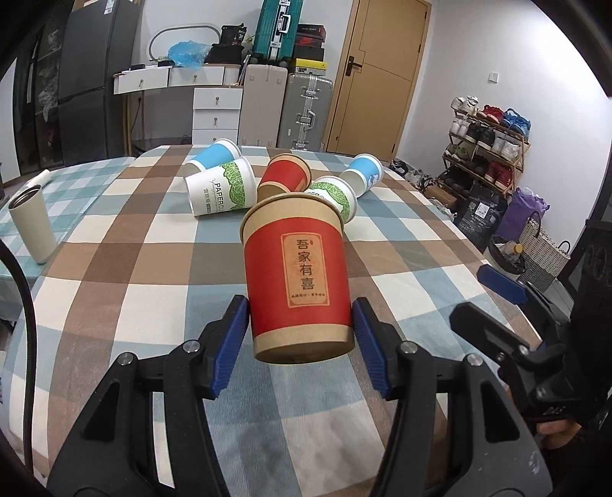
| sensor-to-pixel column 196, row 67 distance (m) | 1.16 |
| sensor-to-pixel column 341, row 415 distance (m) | 0.14 |
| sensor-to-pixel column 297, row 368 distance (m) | 0.16 |
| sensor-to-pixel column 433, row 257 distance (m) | 0.32 |
